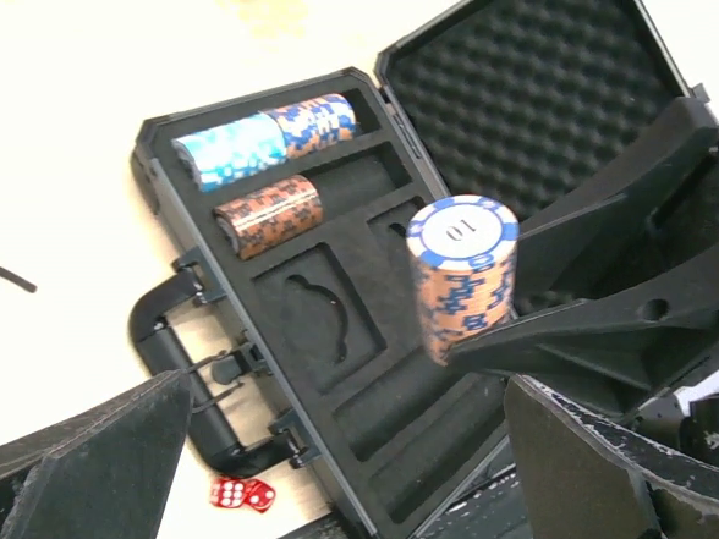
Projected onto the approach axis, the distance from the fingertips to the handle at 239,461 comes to 7 centimetres.
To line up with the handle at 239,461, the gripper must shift left.
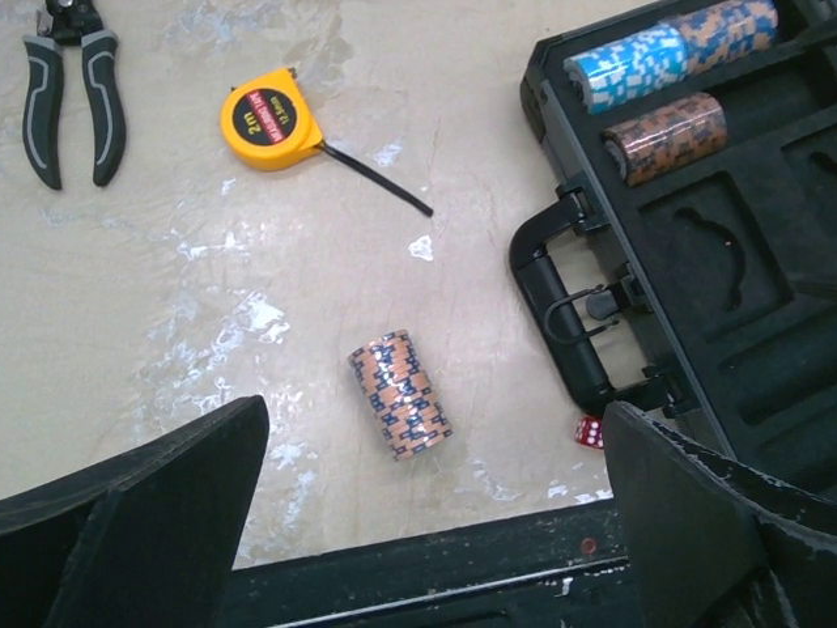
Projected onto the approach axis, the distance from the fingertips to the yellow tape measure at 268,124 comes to 25 centimetres.
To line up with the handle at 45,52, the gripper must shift left.
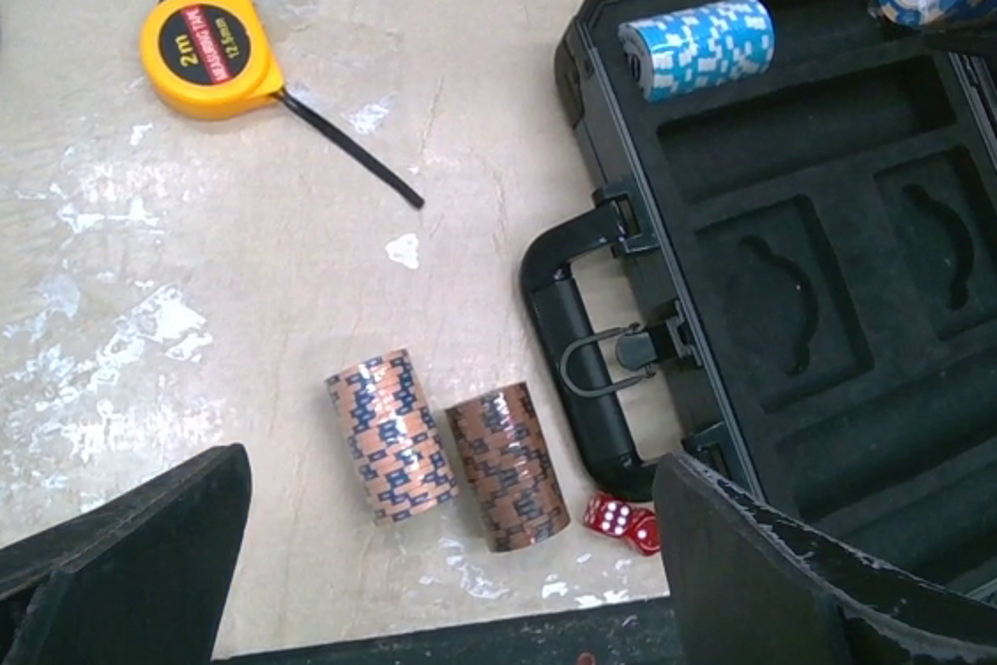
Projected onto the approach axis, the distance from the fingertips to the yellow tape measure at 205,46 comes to 25 centimetres.
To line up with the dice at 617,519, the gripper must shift right.
